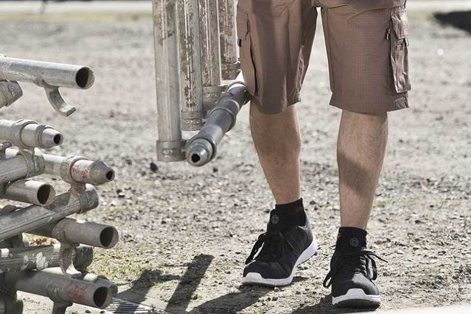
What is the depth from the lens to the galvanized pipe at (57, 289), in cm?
627.9
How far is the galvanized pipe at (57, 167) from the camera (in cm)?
650.1
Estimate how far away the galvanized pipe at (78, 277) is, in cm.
639.2
